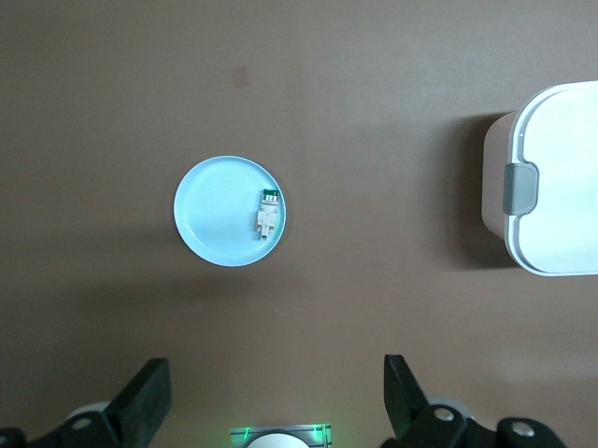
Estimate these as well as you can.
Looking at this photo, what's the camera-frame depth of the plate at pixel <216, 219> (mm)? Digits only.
612

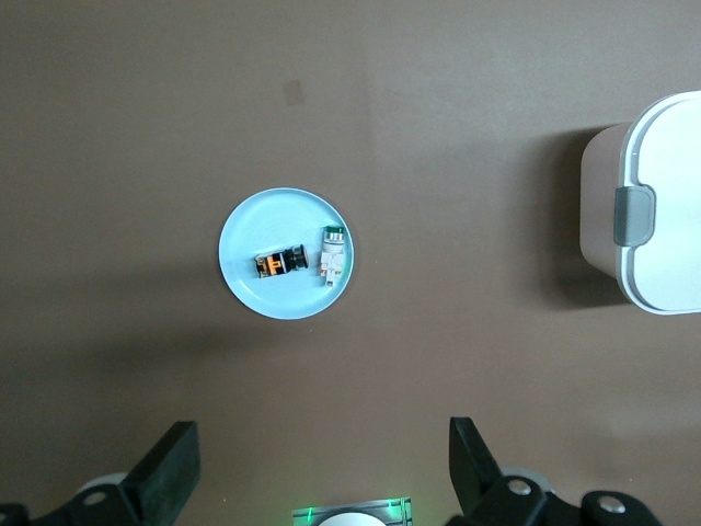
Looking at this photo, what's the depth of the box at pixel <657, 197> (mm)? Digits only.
442

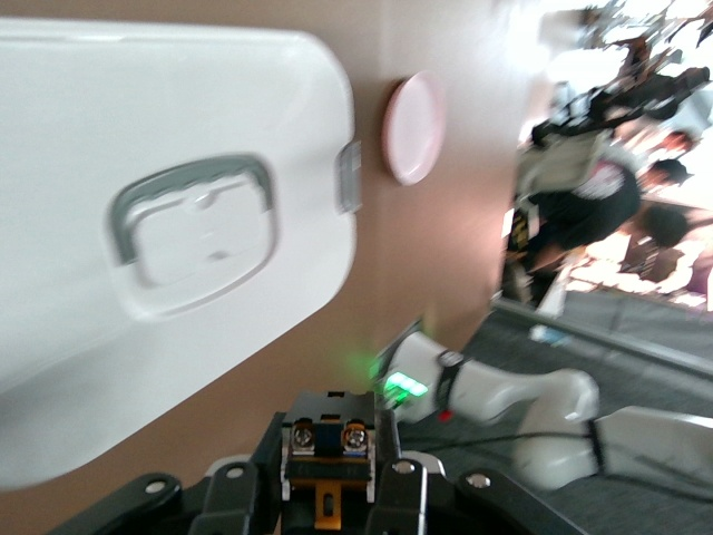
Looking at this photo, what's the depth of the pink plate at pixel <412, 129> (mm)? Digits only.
767

